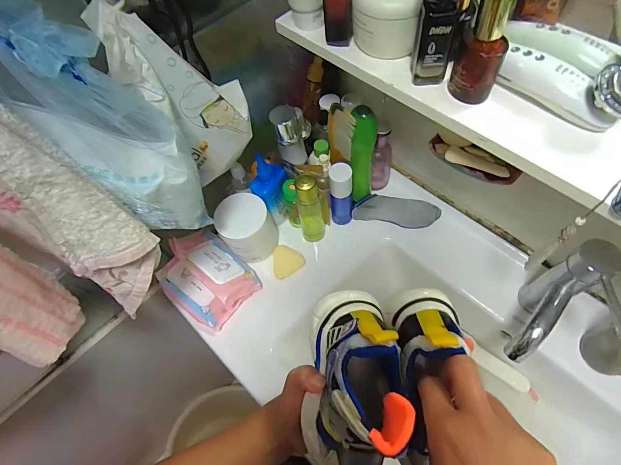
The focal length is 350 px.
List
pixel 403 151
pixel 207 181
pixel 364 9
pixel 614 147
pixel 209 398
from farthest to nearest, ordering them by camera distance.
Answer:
pixel 209 398
pixel 403 151
pixel 207 181
pixel 364 9
pixel 614 147

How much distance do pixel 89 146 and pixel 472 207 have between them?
0.577 meters

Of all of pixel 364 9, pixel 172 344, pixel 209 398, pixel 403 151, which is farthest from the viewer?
pixel 209 398

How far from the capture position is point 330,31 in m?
0.407

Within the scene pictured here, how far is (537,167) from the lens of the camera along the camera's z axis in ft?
1.065

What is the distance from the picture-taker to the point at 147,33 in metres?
0.341

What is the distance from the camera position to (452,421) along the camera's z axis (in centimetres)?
23.6

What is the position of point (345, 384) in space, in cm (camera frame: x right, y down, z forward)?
(3.1, 12.8, 29.3)

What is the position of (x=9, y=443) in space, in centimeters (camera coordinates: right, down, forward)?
(-51.3, 36.2, 62.0)

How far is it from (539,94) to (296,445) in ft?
1.472

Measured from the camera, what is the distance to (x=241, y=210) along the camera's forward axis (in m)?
0.585

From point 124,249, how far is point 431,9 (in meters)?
0.383

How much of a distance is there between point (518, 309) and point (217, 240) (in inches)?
21.02

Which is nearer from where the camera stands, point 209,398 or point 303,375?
point 303,375

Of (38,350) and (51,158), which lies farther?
(38,350)

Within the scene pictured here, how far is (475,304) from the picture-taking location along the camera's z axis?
1.888 ft

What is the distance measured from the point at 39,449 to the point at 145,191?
2.143 feet

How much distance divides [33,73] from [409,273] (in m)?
0.560

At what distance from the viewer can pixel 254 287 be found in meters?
0.607

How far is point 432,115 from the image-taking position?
1.218 feet

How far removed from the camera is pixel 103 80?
31.8 cm

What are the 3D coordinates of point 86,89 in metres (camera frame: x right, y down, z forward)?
(-0.188, -0.121, 0.302)

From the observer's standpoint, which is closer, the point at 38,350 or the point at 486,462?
the point at 486,462
